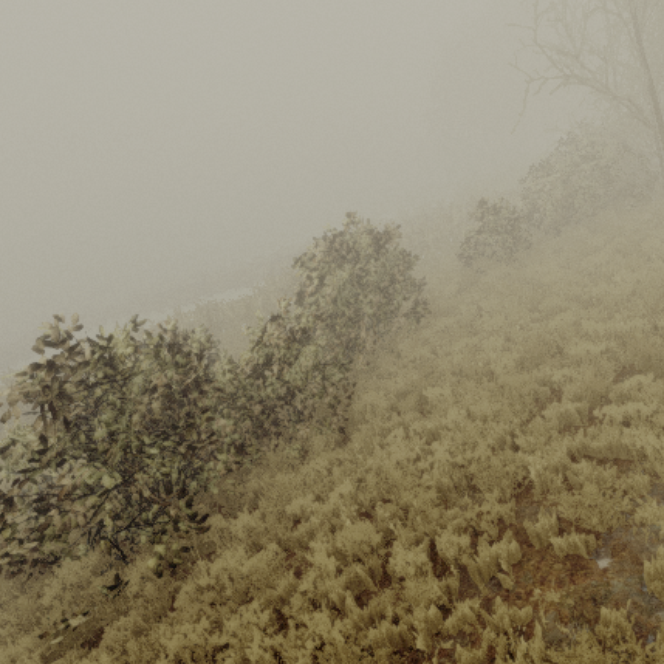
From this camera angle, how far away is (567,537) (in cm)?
489

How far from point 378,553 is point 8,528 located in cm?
445

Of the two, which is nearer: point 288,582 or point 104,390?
point 288,582

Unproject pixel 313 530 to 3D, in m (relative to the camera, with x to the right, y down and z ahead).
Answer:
(-0.22, 2.73, 6.91)

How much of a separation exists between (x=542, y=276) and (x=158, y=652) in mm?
11536

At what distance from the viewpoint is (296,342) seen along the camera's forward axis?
1020 centimetres

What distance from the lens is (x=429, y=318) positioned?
42.1ft

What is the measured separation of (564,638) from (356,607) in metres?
2.12

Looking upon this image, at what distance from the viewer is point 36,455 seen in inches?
248

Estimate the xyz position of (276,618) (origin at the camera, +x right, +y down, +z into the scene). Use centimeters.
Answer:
(-61, 330, 582)

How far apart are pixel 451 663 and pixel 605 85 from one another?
47.3ft

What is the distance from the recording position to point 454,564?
5.39 meters

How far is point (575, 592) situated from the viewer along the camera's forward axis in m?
4.53

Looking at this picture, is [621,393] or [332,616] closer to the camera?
[332,616]

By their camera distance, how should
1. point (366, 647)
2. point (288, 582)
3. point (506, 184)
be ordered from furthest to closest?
point (506, 184) → point (288, 582) → point (366, 647)

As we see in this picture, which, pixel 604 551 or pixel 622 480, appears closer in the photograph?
pixel 604 551

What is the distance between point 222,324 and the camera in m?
24.2

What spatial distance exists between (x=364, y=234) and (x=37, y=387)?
25.1 ft

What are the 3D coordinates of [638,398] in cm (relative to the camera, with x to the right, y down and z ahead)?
(422, 91, 639)

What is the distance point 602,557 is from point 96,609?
6.14 meters

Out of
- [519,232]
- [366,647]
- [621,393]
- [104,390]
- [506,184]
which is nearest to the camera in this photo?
[366,647]

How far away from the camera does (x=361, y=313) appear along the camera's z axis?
12079 millimetres
